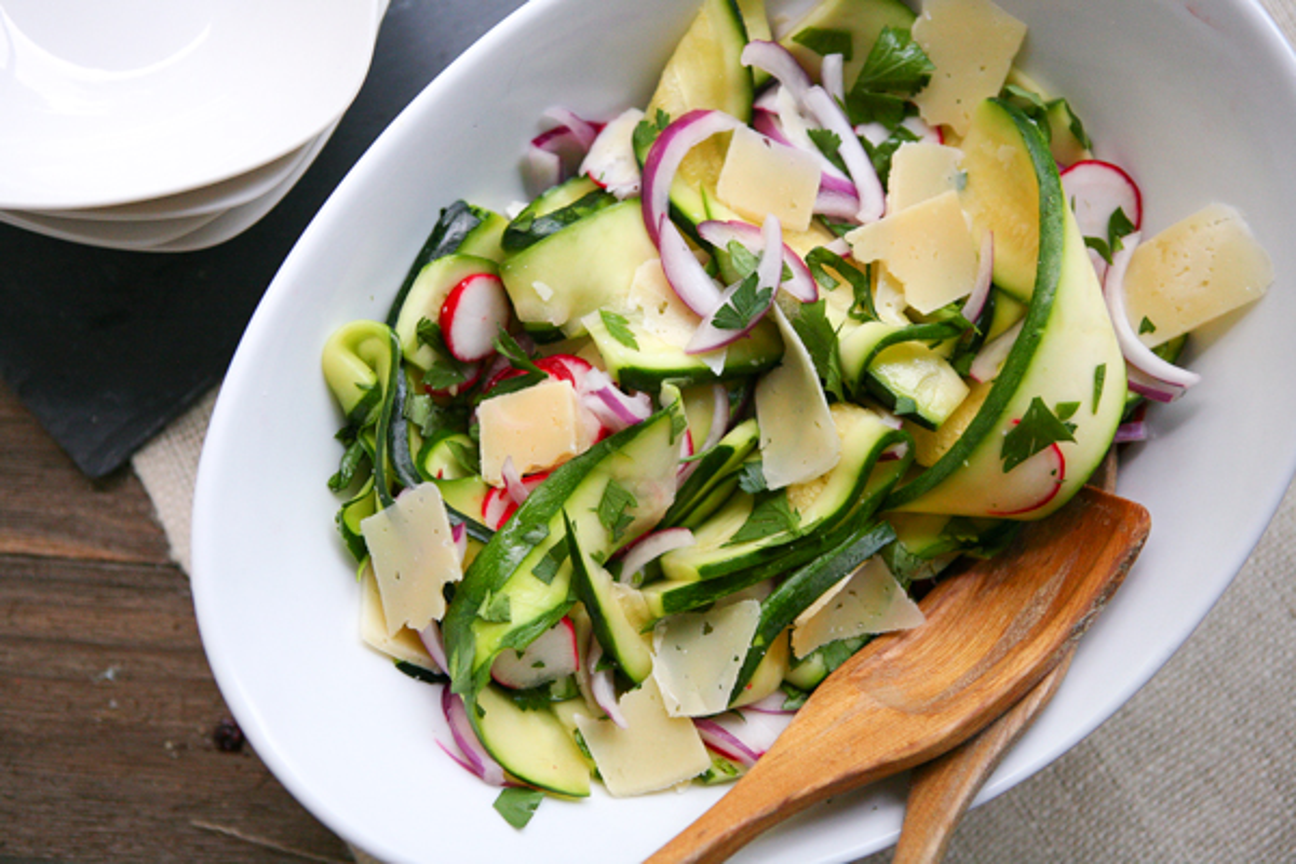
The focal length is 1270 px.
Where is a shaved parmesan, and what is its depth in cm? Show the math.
Location: (793, 415)
Opposite edges: (776, 303), (800, 482)
Span in pixels = √((800 - 776)² + (482 - 303)²) = 181 px
Physical span ≈ 6.2 cm
Distance from the camera = focal length · physical span / span in pixels = 1270 · 6.2 / 181 = 43.5 cm
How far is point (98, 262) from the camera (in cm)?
55.8
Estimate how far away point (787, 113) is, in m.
0.46
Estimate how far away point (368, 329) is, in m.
0.45
